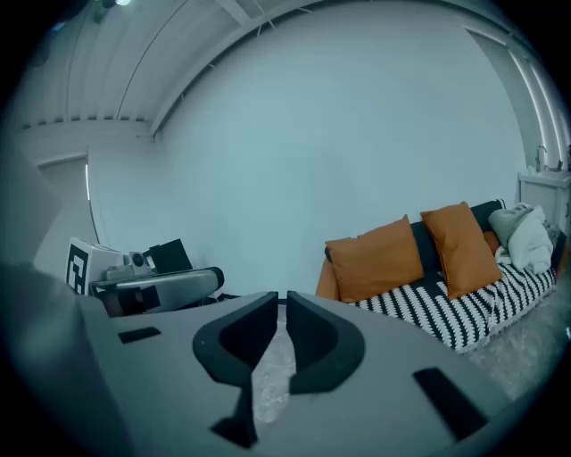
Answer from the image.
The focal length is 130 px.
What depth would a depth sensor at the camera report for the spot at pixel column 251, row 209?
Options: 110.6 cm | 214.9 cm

110.6 cm

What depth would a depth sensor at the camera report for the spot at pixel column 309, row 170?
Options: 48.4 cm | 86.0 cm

86.0 cm

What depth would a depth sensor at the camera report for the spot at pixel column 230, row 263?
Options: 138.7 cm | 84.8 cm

138.7 cm

